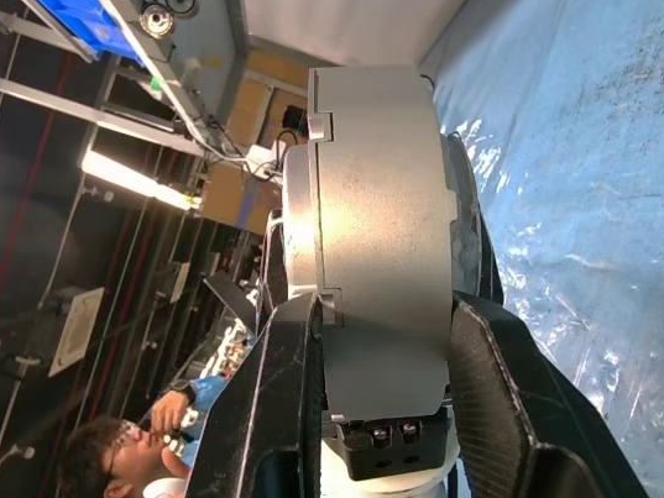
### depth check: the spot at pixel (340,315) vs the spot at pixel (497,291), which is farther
The spot at pixel (497,291)

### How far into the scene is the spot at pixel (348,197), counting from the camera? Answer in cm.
9.4 centimetres

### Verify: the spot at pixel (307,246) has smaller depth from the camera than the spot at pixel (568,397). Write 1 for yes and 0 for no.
0

